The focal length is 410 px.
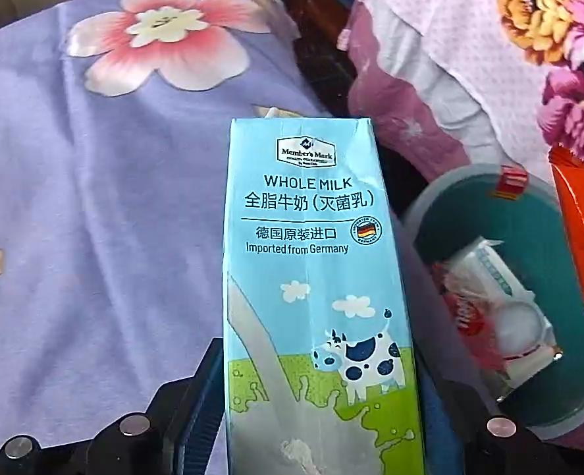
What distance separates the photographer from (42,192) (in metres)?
0.203

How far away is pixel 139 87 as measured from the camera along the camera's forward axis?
0.237 metres

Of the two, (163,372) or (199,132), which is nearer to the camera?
(163,372)

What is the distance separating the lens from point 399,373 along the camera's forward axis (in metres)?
0.086

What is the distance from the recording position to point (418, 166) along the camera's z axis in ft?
2.126

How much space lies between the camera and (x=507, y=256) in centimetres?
38.2

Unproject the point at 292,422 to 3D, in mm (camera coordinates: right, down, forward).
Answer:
(0, 40, 81)

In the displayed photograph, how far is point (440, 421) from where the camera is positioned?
7.3 centimetres

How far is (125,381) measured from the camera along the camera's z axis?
168 mm

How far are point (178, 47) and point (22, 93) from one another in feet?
0.397

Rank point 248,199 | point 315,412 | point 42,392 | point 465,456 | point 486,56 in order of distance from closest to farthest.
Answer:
1. point 465,456
2. point 315,412
3. point 248,199
4. point 42,392
5. point 486,56

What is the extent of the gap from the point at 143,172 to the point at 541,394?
0.384 m

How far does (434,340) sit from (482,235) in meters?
0.227

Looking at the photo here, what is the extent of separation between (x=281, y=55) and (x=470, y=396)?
0.261m

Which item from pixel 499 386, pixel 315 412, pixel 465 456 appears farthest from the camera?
pixel 499 386

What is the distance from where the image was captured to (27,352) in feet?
0.543

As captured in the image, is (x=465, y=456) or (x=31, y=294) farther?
(x=31, y=294)

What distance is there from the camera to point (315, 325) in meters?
0.091

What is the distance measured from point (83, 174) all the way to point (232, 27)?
15.3 centimetres

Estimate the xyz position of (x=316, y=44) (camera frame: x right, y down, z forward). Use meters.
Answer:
(0.058, -0.506, 0.973)

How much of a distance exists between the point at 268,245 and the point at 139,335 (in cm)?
11.2

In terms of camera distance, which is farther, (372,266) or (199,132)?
(199,132)

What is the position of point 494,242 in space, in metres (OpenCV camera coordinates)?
(0.191, 0.004, 0.349)
